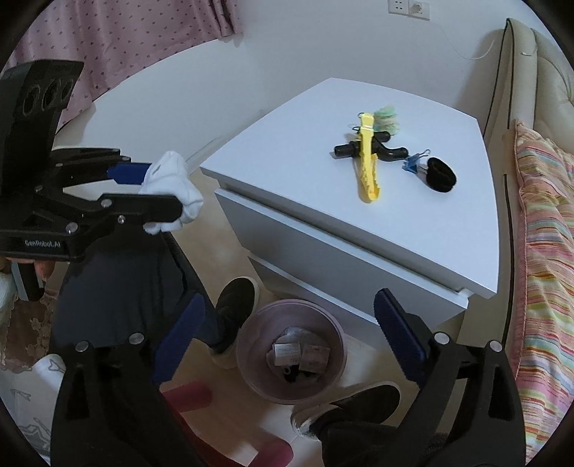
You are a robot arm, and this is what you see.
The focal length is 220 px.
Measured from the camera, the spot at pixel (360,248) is 21.1 cm away.
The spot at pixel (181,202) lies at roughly 12.4 cm from the camera.
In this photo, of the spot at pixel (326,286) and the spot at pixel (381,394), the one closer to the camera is the spot at pixel (326,286).
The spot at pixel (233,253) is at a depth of 78.0 cm.
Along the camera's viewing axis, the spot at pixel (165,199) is 11.5 cm out.
